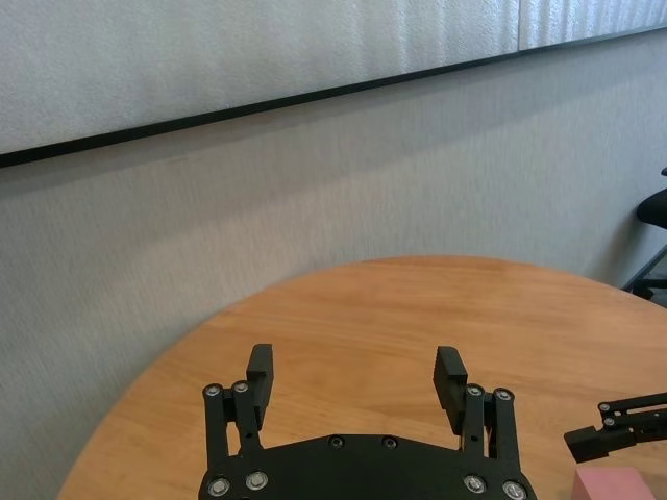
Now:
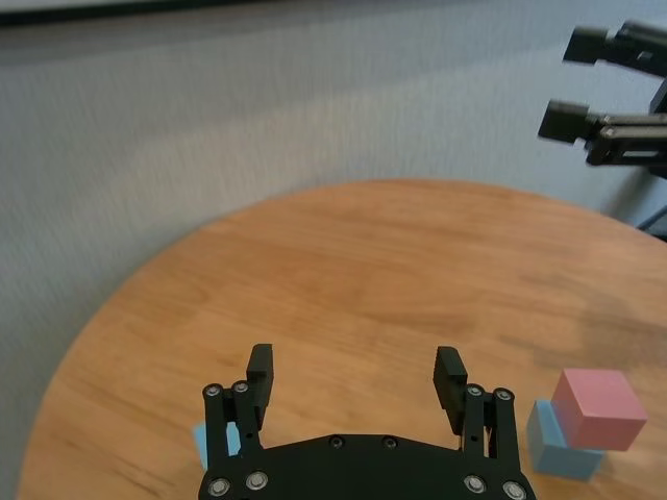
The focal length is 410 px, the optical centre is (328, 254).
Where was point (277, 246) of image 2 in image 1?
[279, 338]
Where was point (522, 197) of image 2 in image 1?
[515, 268]
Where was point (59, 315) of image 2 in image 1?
[62, 425]
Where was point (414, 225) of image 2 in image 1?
[412, 306]
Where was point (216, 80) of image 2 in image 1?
[212, 184]
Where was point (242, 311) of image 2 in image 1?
hidden
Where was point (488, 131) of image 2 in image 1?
[475, 200]
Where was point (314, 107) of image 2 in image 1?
[306, 198]
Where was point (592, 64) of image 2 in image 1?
moved
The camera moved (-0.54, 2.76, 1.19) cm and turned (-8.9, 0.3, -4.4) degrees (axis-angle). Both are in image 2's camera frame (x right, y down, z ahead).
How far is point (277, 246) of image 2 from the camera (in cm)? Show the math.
Match in image 1: (279, 338)
Lens distortion: small
Corrected for the turn = (279, 338) rotated by (8.9, -0.3, 4.4) degrees = (274, 269)
Shift in y = 269 - 246 = 23 px
Pixels from centre = 269 - 254 = 15 px
Depth = (focal length · move down - pixels from centre · move ahead) / shift = (410 · 2.76 - 15 · 1.19) / 23 = (1131.6 - 17.85) / 23 = 1113.75 / 23 = 48.4 cm
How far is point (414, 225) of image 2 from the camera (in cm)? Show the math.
Match in image 1: (412, 306)
Lens distortion: small
Corrected for the turn = (412, 306) rotated by (8.9, -0.3, 4.4) degrees = (407, 248)
Shift in y = 248 - 225 = 23 px
Pixels from centre = 248 - 254 = -6 px
Depth = (focal length · move down - pixels from centre · move ahead) / shift = (410 · 2.76 - (-6) · 1.19) / 23 = (1131.6 - (-7.14)) / 23 = 1138.74 / 23 = 49.5 cm
